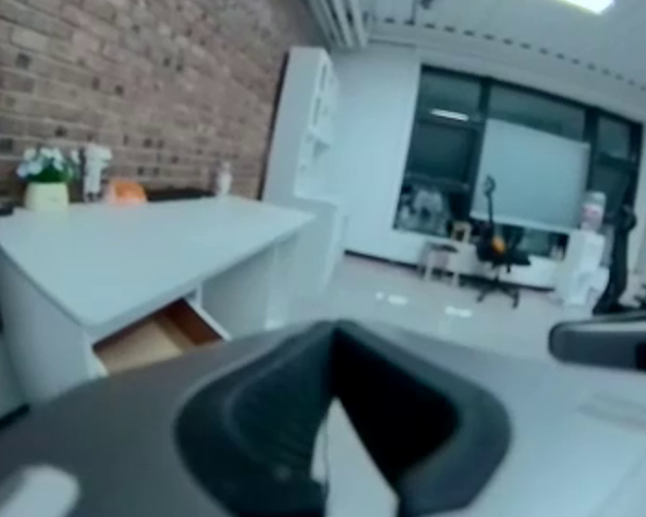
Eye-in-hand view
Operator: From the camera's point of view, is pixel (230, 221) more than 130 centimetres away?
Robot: No.
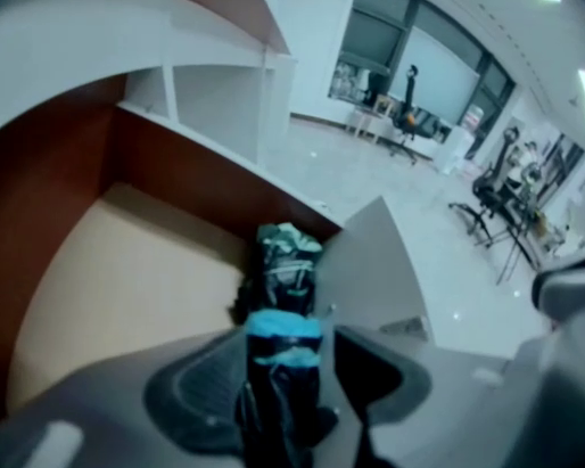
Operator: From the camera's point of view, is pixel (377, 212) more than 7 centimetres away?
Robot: Yes.
